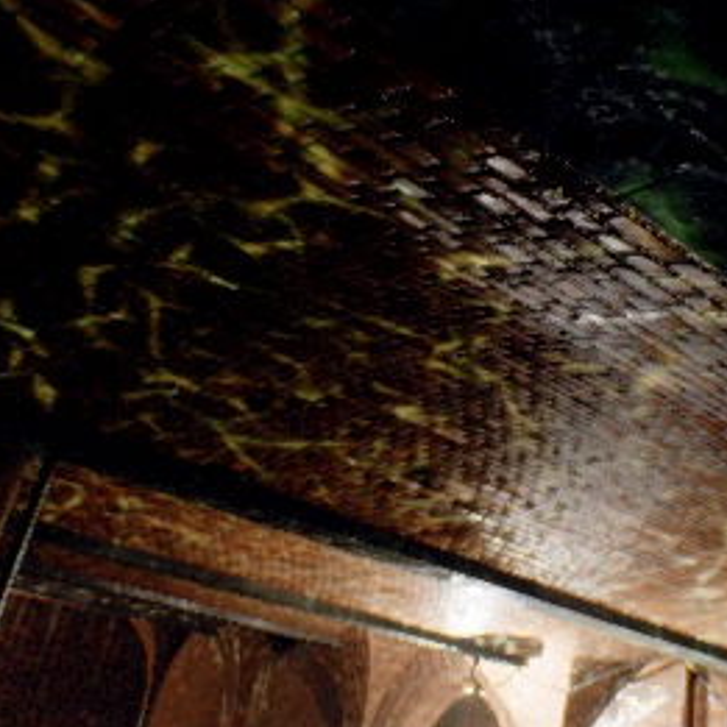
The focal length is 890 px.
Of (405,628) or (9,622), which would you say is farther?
(9,622)

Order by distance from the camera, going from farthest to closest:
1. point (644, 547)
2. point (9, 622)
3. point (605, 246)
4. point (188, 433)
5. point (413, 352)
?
point (9, 622)
point (644, 547)
point (188, 433)
point (413, 352)
point (605, 246)

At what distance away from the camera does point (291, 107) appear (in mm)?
2497

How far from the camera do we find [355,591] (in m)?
12.1

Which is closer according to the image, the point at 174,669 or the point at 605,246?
the point at 605,246

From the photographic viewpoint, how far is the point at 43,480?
7.54 meters

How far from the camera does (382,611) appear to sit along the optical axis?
501 inches

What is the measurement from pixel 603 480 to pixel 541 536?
1277 mm

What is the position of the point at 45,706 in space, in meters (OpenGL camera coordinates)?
(-7.89, -8.52, -24.61)

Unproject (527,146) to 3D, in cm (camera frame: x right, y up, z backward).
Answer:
(43, 56, -221)

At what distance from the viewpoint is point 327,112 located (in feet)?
8.03

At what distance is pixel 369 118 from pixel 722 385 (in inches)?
84.1

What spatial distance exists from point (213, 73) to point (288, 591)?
408 inches

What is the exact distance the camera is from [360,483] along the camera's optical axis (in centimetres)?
630

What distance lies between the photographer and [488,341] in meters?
4.09

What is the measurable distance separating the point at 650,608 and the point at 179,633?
19.6 metres

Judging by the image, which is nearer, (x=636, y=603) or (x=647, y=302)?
(x=647, y=302)

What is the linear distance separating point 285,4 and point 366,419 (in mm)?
3654

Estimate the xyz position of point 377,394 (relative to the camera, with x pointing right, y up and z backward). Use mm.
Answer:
(103, -152, -5093)

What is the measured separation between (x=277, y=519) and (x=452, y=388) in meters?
2.38

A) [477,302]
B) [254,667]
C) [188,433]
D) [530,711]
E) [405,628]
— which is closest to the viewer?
[477,302]

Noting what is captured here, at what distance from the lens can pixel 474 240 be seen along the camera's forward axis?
3035mm

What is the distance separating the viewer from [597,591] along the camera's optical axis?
8012 mm
